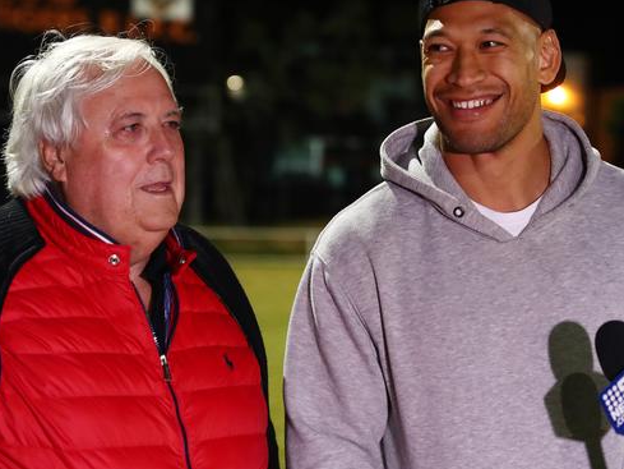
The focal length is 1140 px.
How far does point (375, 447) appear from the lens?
2.23 meters

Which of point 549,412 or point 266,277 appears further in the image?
point 266,277

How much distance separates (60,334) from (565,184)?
1050 millimetres

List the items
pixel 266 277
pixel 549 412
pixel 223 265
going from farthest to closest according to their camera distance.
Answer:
pixel 266 277, pixel 223 265, pixel 549 412

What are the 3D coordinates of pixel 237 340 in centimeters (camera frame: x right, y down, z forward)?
(-16, 23, 247)

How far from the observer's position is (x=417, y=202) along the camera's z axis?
232cm

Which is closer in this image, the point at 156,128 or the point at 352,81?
the point at 156,128

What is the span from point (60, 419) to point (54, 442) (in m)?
0.04

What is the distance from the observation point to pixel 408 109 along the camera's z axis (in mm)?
35224

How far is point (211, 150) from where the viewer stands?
2827 centimetres

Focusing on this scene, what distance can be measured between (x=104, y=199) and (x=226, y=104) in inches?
1013

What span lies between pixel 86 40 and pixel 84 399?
2.52 feet

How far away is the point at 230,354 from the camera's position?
2.42 meters

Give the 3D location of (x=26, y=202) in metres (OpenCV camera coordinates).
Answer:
(-0.61, -0.07, 2.40)

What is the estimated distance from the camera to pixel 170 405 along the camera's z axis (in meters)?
2.23

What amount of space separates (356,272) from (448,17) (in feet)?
1.78

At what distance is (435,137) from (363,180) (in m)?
32.9

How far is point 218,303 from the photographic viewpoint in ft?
8.25

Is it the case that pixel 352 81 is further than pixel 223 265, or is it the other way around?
pixel 352 81

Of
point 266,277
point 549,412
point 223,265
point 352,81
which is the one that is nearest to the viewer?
point 549,412

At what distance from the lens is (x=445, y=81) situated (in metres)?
2.29

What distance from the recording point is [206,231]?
21.4 metres

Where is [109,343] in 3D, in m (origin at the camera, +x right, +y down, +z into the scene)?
(-0.40, 0.21, 2.23)
